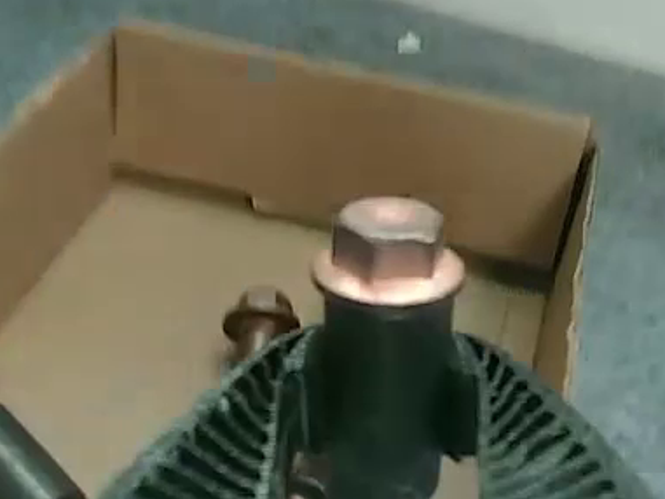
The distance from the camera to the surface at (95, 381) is 0.223 m.
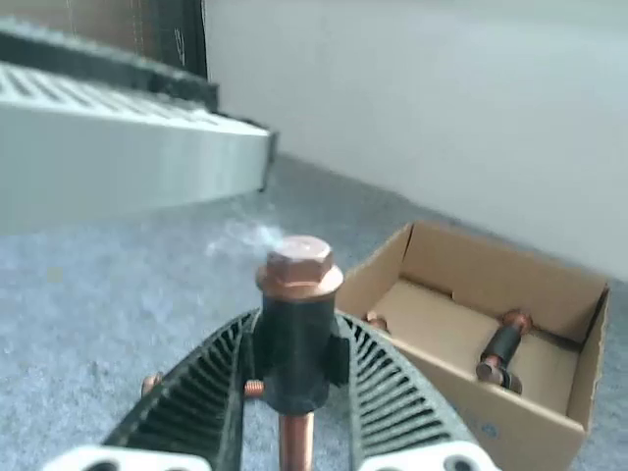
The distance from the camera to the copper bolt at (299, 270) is 0.099 m.
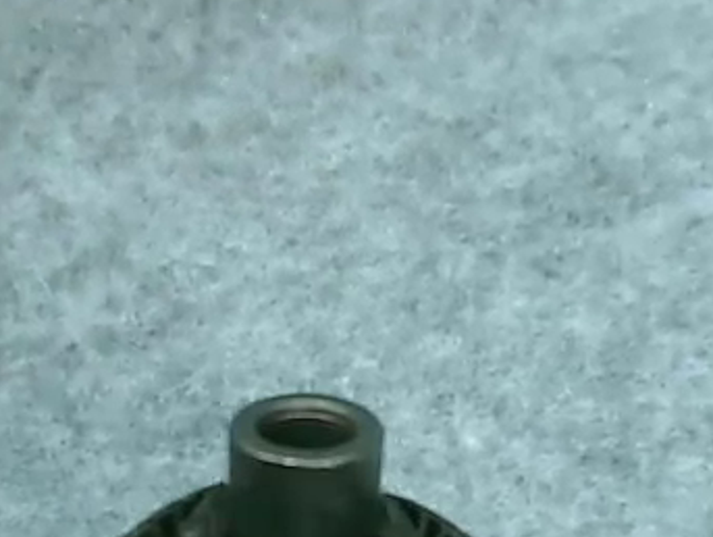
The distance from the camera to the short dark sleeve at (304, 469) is 0.105 m.
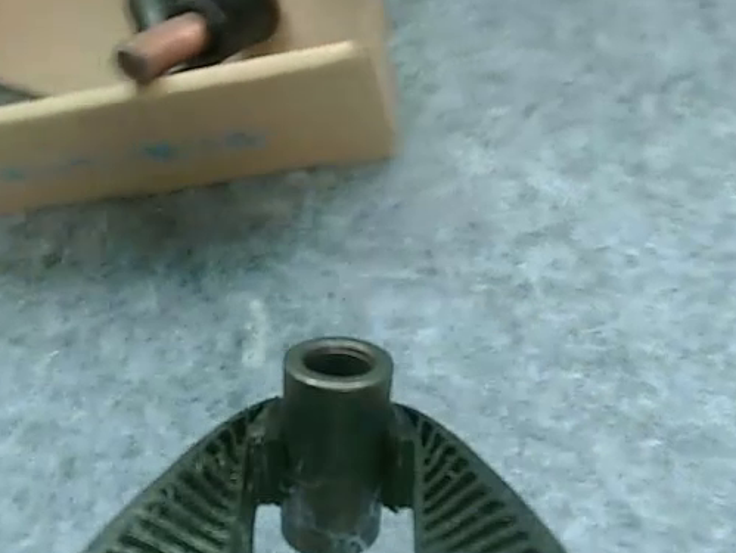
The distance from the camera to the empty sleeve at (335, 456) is 0.105 m.
